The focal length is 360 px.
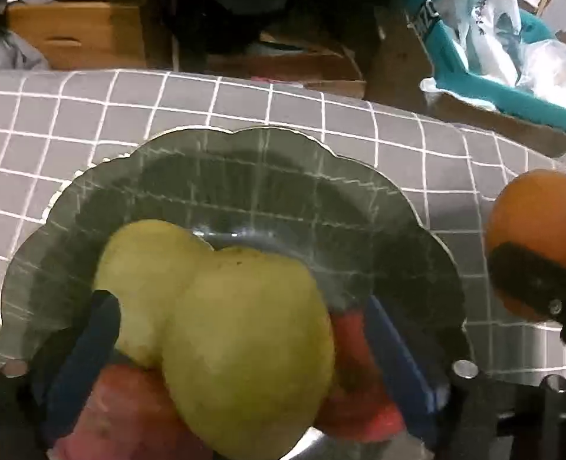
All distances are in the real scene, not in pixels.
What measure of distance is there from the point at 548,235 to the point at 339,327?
3.84 inches

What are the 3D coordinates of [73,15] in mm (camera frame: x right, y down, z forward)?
(-394, -409, 519)

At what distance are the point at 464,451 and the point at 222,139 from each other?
0.701 feet

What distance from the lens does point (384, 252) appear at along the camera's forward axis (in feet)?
0.76

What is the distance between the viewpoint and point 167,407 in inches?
5.24

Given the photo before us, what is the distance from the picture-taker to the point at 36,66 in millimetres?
576

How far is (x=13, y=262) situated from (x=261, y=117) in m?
0.19

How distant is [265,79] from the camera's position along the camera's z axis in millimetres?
609

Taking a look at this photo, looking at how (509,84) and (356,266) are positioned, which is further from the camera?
(509,84)

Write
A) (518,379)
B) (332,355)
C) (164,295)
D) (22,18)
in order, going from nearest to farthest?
1. (332,355)
2. (164,295)
3. (518,379)
4. (22,18)

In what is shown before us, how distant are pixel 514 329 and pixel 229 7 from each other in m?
0.45

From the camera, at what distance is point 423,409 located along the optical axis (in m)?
0.07

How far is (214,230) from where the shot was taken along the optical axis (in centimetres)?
22.2

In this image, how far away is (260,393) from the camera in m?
0.10

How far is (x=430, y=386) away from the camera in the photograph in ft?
0.24

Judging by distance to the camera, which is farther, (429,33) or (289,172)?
(429,33)

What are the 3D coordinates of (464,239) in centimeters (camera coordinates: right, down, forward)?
(12.9, 0.9, 23.3)

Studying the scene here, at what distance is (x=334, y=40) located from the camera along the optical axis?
683 mm

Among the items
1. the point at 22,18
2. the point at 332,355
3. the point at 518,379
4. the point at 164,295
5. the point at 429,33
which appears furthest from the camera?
the point at 22,18

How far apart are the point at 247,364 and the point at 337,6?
581mm

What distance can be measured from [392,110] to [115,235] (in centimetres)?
22.7

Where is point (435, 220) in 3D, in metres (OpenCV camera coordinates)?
(0.109, -0.005, 0.242)

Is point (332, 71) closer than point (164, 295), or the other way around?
point (164, 295)
